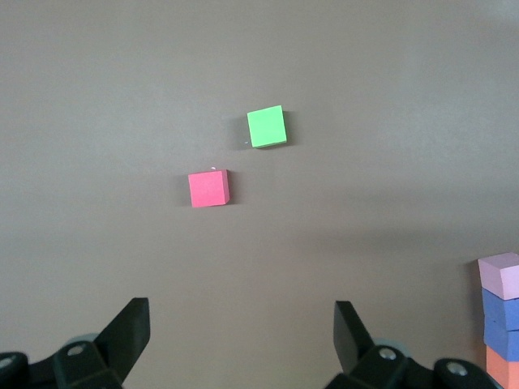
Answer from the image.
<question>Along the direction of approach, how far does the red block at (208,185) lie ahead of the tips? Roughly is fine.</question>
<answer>0.40 m</answer>
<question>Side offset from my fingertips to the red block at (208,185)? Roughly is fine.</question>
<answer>0.09 m to the left</answer>
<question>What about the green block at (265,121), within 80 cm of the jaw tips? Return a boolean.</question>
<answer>True</answer>
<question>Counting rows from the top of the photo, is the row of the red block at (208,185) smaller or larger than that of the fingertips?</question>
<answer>Smaller</answer>
